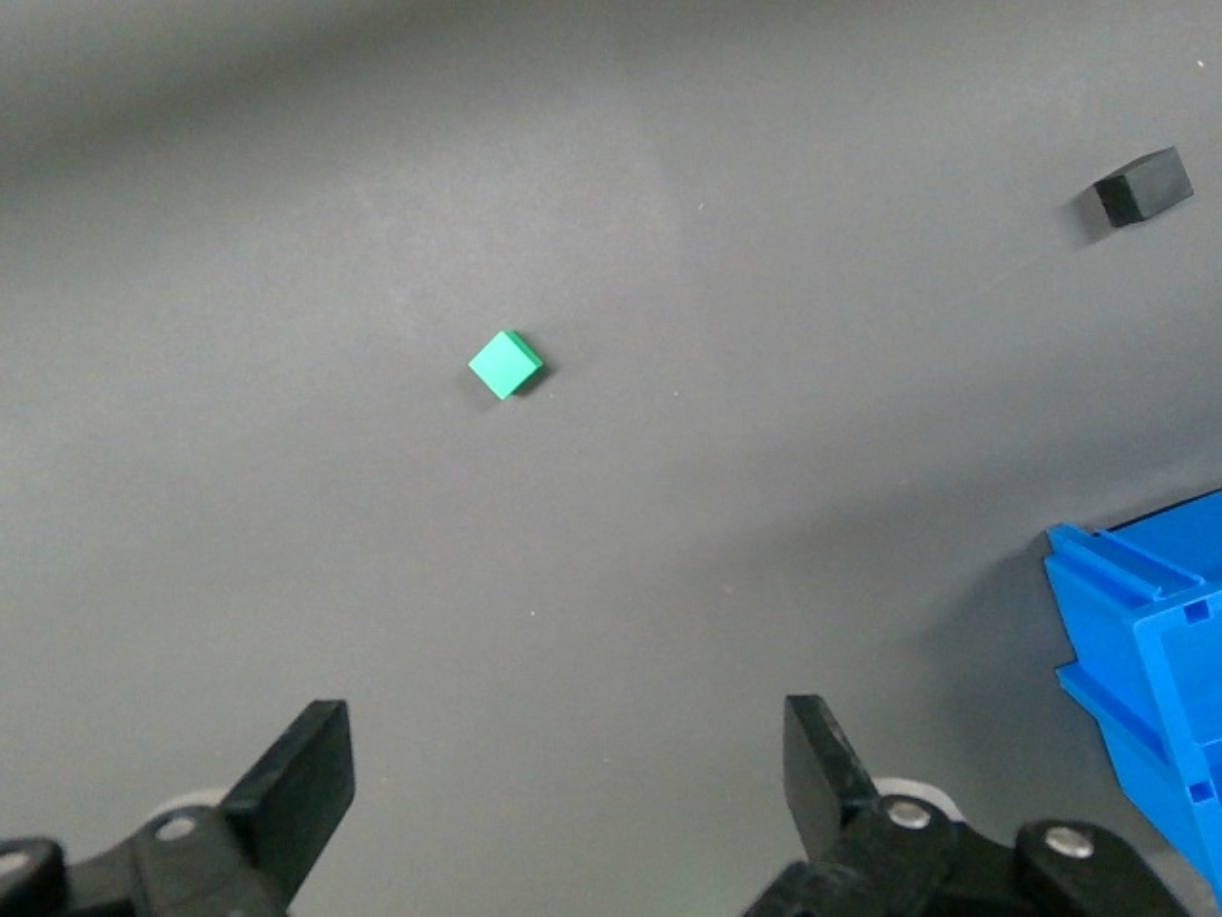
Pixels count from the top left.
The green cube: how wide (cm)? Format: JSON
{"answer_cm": 4.1}
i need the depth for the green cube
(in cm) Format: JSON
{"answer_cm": 54.9}
